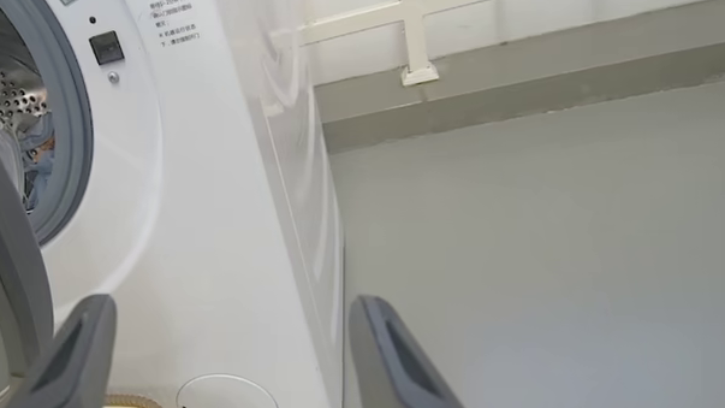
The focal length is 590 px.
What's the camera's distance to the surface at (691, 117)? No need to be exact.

112 cm

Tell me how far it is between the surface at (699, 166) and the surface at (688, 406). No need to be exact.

47 cm

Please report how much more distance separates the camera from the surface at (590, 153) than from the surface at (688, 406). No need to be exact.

46 cm

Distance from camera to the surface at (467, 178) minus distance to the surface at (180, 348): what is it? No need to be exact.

52 cm

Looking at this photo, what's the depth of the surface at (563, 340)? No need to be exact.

71 cm

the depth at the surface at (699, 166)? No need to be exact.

98 cm

